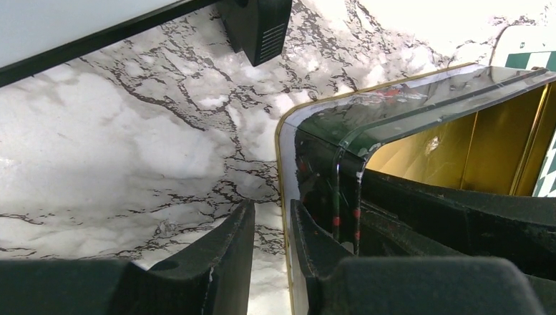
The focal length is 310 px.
[request] What's the z-distance of the point at (x=250, y=174) from the camera? Use a full sentence.
[reply] Looking through the camera, the point at (x=250, y=174) is about 149 mm away.
[request] Distance, the point at (x=197, y=128) to the point at (x=250, y=174)? Use a full sentence.
[reply] Taking depth into account, the point at (x=197, y=128) and the point at (x=250, y=174) are 35 mm apart.
[request] Can you measure the point at (x=142, y=49) to the point at (x=33, y=146)? Use a full sentence.
[reply] The segment joining the point at (x=142, y=49) and the point at (x=33, y=146) has a length of 48 mm.
[request] What distance is the point at (x=197, y=128) from the camera at? Use a full sentence.
[reply] Measured from the camera, the point at (x=197, y=128) is 129 mm away.
[request] Depth check: which is nearer the camera, the point at (x=265, y=258) or the point at (x=142, y=49)? Use a full sentence.
[reply] In the depth comparison of the point at (x=265, y=258) and the point at (x=142, y=49), the closer one is the point at (x=142, y=49).
